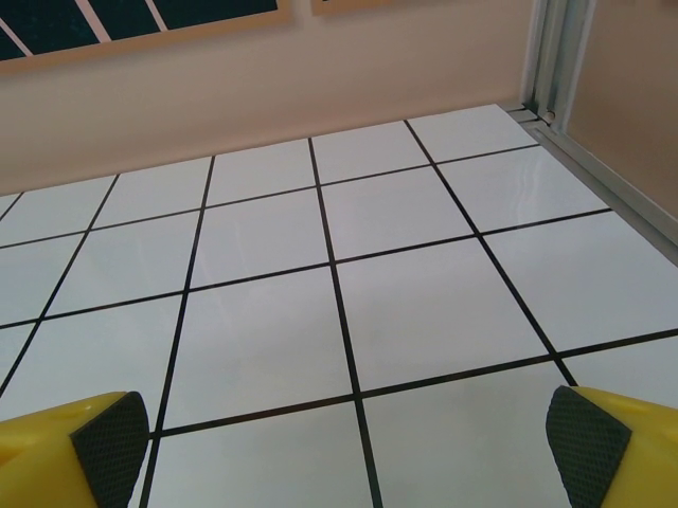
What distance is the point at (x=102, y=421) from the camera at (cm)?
Approx. 7.8 cm
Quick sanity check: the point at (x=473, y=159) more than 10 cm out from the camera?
Yes
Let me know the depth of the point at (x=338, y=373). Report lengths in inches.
Approx. 8.6 in
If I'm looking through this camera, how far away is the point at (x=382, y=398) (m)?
Approx. 0.204 m
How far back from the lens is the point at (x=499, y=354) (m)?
Approx. 0.213 m
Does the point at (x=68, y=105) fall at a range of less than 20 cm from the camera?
No
